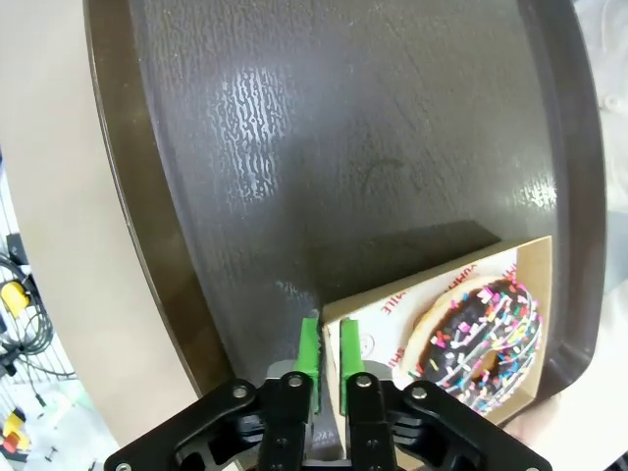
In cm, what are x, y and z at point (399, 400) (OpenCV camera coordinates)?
(2.4, 4.5, 9.3)

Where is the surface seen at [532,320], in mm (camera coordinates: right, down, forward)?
(122, 43, 170)

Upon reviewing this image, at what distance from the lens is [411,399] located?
0.298 feet

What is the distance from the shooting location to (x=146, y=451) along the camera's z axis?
70 millimetres

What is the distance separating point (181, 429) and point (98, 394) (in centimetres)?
49.6

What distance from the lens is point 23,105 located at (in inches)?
12.79

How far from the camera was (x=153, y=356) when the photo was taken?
0.43 metres

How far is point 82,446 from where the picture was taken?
1.680 ft

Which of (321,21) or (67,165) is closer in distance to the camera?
(321,21)

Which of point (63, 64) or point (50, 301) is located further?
point (50, 301)

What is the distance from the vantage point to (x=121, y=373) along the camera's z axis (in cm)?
43.2

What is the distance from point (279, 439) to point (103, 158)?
0.40 metres

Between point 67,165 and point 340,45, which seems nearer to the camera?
point 340,45

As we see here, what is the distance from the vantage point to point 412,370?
0.16 meters

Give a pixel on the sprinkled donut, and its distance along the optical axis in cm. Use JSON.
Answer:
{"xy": [476, 339], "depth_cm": 15.9}

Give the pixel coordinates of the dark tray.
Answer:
(343, 147)

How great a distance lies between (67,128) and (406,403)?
45.7 cm

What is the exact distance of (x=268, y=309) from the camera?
20.6 cm

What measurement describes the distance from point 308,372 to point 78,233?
15.89 inches
